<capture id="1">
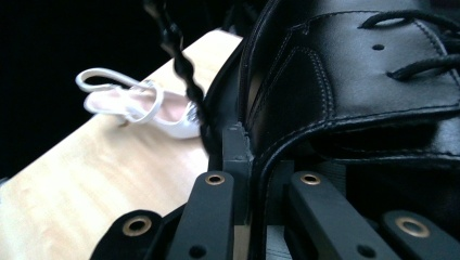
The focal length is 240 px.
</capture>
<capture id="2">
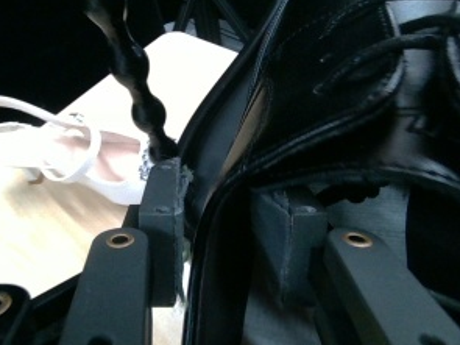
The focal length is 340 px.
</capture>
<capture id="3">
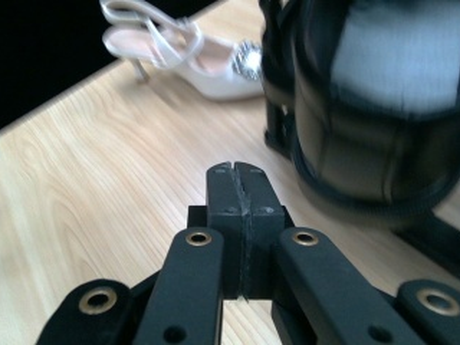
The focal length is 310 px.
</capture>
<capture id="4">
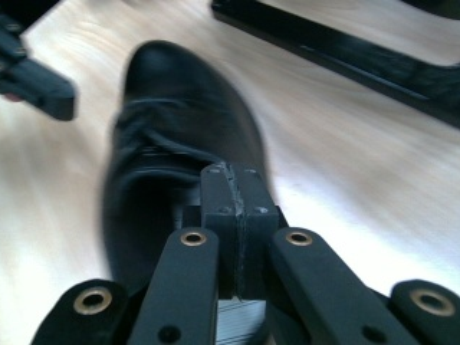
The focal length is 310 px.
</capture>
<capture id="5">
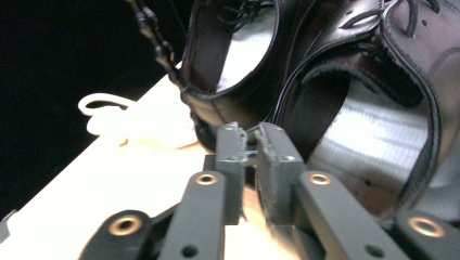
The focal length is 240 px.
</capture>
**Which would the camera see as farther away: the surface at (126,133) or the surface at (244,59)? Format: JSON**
{"answer": "surface at (126,133)"}

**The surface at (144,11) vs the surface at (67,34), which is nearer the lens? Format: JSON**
{"answer": "surface at (144,11)"}

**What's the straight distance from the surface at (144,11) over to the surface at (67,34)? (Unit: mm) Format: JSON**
{"answer_mm": 567}

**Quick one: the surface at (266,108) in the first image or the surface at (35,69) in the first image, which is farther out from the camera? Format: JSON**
{"answer": "surface at (35,69) in the first image"}

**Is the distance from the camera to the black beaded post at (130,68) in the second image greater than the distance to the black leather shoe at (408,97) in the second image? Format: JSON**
{"answer": true}

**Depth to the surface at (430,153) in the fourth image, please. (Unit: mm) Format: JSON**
{"answer_mm": 207}

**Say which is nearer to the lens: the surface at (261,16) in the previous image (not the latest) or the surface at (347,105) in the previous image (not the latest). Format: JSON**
{"answer": "surface at (347,105) in the previous image (not the latest)"}

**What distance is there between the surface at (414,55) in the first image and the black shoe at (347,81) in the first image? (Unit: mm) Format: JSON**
{"answer_mm": 25}

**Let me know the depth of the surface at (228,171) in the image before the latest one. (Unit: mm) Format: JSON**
{"answer_mm": 112}

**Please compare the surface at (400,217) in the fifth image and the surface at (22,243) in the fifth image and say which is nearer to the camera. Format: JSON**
{"answer": "surface at (400,217) in the fifth image"}

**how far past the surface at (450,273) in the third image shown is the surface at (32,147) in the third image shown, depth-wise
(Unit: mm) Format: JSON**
{"answer_mm": 152}

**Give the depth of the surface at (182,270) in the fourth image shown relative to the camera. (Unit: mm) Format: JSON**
{"answer_mm": 61}

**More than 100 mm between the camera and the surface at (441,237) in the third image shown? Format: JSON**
{"answer": true}

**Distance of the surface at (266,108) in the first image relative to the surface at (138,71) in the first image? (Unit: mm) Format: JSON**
{"answer_mm": 1107}

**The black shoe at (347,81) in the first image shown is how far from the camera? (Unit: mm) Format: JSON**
{"answer_mm": 77}

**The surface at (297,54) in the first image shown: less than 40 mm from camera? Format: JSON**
{"answer": false}

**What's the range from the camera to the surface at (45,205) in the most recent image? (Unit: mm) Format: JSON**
{"answer_mm": 402}

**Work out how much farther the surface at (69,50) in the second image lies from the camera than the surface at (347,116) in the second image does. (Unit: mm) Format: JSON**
{"answer_mm": 904}

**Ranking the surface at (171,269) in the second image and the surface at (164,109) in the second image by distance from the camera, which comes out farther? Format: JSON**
{"answer": "surface at (164,109) in the second image"}

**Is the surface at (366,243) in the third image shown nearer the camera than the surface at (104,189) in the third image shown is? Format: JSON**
{"answer": true}

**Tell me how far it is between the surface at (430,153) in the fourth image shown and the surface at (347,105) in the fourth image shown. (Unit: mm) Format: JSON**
{"answer_mm": 63}

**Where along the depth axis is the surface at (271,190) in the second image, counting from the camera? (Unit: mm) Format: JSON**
{"answer_mm": 84}

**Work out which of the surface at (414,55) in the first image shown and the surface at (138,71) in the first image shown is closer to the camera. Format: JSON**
{"answer": "surface at (414,55) in the first image shown"}

